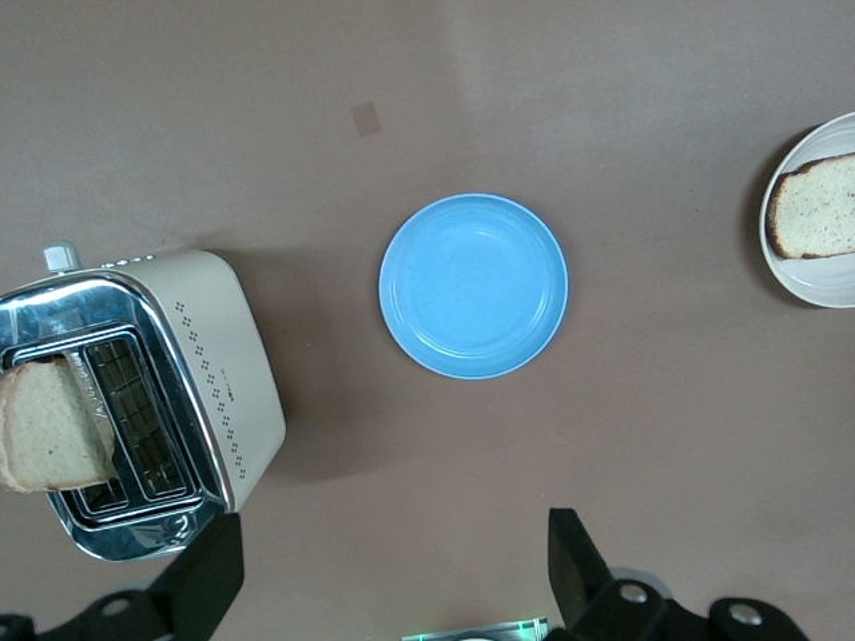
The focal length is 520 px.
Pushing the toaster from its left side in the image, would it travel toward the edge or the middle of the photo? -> the middle
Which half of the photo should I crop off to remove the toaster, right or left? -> left
